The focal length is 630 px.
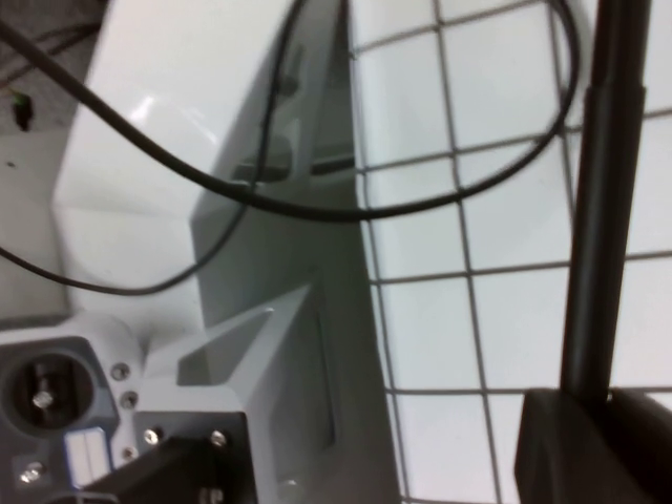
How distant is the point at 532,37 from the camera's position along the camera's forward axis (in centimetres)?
24.8

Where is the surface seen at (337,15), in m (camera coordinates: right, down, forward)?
(0.002, -0.134, 0.341)

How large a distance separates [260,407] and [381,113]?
16.0 centimetres

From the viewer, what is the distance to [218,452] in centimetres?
31.4

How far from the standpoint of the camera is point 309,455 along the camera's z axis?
0.482 metres

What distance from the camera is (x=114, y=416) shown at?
0.408 meters

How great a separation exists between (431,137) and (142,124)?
193 millimetres

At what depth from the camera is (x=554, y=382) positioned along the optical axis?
262mm

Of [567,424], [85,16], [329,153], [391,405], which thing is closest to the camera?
[567,424]

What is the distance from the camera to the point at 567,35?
9.45 inches

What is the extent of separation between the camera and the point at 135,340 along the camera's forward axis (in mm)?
433

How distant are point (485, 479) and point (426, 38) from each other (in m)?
0.191

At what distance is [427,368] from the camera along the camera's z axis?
286 mm

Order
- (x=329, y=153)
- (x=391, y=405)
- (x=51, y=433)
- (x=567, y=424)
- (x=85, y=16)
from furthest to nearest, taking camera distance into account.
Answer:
(x=85, y=16)
(x=329, y=153)
(x=51, y=433)
(x=391, y=405)
(x=567, y=424)

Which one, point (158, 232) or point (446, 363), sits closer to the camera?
point (446, 363)

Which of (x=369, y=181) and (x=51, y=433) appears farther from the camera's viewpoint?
(x=51, y=433)

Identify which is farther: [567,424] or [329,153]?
[329,153]

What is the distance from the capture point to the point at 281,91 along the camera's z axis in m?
0.377

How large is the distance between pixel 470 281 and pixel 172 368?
20.4 centimetres

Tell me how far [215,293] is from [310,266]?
10.6 cm

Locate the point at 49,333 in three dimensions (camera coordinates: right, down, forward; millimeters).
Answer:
(-177, 42, 400)

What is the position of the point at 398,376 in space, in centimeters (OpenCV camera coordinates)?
(3.0, 5.1, 29.2)

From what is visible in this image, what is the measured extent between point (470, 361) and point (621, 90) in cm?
19.2
